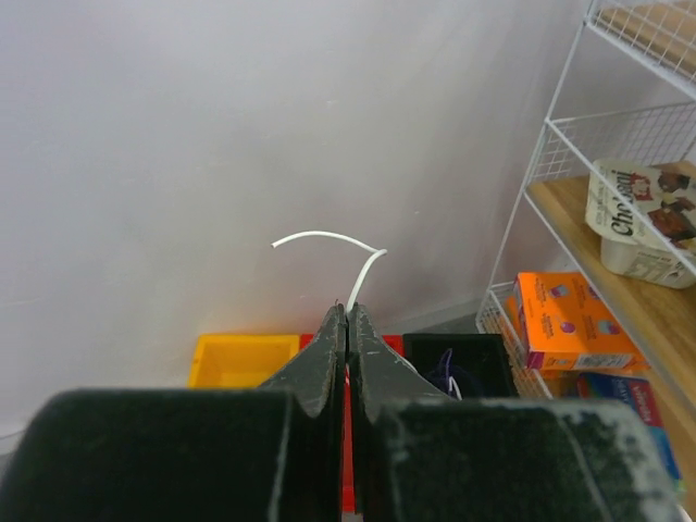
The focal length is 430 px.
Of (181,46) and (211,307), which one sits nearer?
(181,46)

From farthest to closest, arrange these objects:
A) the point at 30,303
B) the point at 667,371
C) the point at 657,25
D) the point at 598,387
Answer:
the point at 598,387 > the point at 30,303 > the point at 667,371 > the point at 657,25

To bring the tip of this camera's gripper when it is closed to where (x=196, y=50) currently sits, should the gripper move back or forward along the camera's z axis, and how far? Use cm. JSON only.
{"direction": "forward", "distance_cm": 14.2}

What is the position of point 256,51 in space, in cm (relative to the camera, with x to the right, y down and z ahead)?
(-7.1, -15.1, 30.4)

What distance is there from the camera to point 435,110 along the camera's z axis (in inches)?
15.37

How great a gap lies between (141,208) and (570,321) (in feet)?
1.431

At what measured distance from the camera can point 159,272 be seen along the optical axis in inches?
16.46

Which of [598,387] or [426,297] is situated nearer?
[598,387]

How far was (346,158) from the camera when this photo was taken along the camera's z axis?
1.296 ft

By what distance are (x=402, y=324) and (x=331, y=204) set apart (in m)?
0.269

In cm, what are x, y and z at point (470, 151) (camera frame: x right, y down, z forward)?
(12.0, -11.4, 44.0)

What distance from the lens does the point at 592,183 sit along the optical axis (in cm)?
35.9

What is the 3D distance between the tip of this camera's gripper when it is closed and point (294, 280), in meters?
0.350

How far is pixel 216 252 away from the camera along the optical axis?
0.425 m

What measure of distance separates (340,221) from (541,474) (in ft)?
1.398

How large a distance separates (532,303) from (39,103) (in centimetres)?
47.5

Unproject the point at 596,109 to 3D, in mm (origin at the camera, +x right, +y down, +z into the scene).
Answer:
(260, -164, 455)

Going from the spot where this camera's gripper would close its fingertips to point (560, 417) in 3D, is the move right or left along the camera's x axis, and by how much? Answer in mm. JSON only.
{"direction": "right", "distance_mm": 18}

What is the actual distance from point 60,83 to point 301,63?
6.42 inches

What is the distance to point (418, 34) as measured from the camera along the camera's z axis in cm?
33.3

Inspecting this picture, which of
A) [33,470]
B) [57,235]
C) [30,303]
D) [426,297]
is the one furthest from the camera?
[426,297]

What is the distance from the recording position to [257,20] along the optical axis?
0.291 metres

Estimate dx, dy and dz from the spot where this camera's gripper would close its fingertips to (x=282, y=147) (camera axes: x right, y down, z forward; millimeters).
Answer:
(-60, -118, 217)

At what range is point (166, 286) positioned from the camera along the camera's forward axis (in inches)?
17.10

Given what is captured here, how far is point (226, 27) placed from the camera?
0.944 feet

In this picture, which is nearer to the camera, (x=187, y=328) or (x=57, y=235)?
(x=57, y=235)

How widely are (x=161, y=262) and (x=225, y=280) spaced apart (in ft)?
0.227
